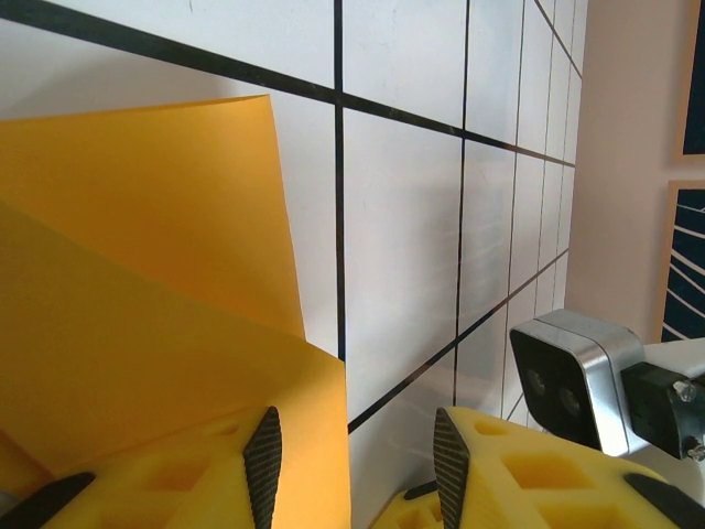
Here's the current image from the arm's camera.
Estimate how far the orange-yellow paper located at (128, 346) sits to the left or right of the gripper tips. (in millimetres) Left by 37 millimetres.
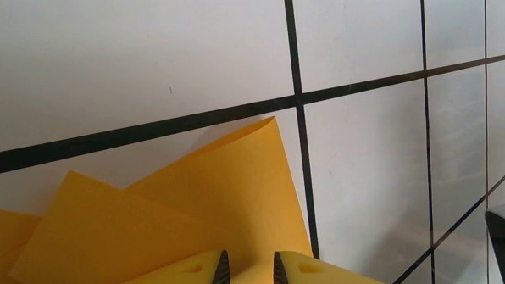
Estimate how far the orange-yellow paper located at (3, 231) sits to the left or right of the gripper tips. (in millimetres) Left by 48 millimetres.
